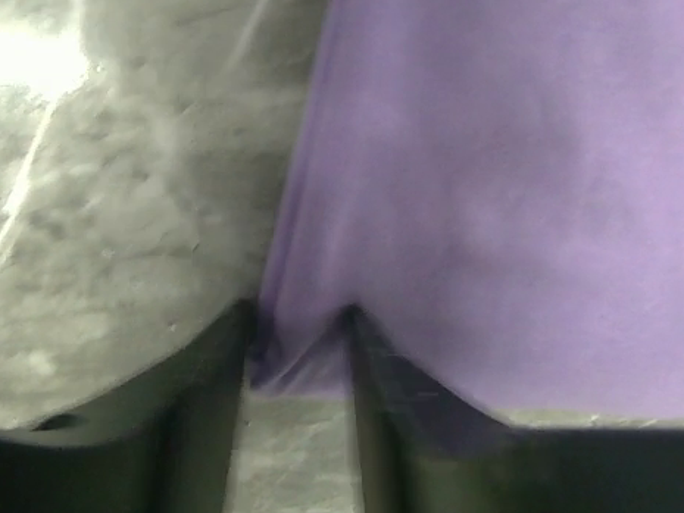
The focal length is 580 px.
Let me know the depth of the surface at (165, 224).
133 millimeters
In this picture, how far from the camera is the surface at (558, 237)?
143 millimeters
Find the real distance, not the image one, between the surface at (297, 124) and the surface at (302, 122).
1 millimeter
